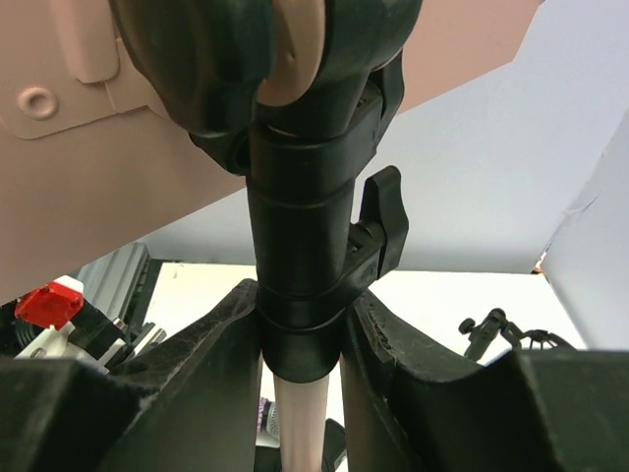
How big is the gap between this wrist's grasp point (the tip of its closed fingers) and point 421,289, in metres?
0.63

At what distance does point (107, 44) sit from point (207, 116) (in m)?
0.05

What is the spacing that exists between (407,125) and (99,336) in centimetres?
54.6

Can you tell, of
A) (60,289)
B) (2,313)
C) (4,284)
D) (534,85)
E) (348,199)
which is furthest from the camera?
(534,85)

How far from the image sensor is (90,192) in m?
0.12

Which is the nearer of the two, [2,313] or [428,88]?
[428,88]

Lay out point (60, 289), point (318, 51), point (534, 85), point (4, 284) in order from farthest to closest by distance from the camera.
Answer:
point (534, 85), point (60, 289), point (4, 284), point (318, 51)

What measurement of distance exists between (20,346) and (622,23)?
719mm

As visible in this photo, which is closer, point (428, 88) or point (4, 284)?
point (4, 284)

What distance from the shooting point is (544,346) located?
47.5cm

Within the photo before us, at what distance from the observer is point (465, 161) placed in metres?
0.68

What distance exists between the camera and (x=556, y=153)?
2.190 ft

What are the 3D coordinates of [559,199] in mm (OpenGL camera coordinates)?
(417, 63, -727)

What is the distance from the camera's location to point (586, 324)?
27.63 inches

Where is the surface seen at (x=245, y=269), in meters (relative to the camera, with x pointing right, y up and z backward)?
(-0.123, -0.060, -0.755)

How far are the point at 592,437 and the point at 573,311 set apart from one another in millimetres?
828

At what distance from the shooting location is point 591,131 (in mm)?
643

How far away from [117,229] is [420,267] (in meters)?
0.75

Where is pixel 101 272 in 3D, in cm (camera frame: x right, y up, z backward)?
(-35.7, -6.2, -70.8)

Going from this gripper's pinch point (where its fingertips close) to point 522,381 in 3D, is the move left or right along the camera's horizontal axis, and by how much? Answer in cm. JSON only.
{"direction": "right", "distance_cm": 2.1}

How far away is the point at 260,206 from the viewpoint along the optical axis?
0.09 m

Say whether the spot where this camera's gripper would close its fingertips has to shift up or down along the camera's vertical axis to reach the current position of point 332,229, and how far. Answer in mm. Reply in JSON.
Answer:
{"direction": "up", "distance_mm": 19}

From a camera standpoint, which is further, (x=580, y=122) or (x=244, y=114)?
(x=580, y=122)

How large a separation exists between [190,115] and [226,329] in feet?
0.16

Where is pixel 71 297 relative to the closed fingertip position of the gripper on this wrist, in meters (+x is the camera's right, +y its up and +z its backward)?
(-0.095, -0.007, -0.023)

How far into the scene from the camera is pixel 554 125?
63.5 centimetres

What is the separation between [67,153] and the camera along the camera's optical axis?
10.5 centimetres
